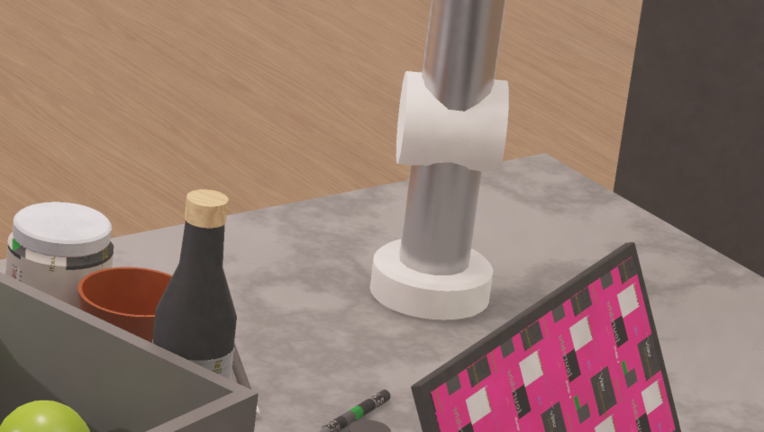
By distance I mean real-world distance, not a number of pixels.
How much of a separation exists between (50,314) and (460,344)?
429 millimetres

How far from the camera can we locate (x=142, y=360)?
2267 mm

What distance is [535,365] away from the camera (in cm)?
222.1

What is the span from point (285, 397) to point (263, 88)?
8.474 ft

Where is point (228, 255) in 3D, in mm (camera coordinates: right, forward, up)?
(-134, 2720, -34)

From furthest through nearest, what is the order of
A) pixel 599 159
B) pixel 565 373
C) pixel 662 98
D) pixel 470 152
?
pixel 599 159 > pixel 662 98 > pixel 470 152 > pixel 565 373

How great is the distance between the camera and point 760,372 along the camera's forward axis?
2.62m

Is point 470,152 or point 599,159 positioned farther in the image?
point 599,159

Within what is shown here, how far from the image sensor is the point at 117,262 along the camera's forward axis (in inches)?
105.56

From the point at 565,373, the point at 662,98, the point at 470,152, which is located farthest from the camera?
the point at 662,98

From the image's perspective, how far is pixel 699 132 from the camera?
3493 millimetres

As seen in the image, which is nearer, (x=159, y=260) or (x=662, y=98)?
(x=159, y=260)

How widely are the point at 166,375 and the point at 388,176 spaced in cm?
251.8

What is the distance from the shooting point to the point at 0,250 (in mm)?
4361

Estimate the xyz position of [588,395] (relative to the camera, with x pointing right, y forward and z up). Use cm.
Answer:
(15.1, 227.8, -13.1)

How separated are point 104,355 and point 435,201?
16.84 inches

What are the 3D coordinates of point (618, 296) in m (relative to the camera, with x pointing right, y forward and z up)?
(0.176, 2.330, -0.060)

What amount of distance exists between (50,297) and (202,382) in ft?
0.52

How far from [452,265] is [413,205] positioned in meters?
0.06

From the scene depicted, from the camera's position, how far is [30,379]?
234.7cm

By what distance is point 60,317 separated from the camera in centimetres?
230.9

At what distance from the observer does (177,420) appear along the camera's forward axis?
2.17 metres
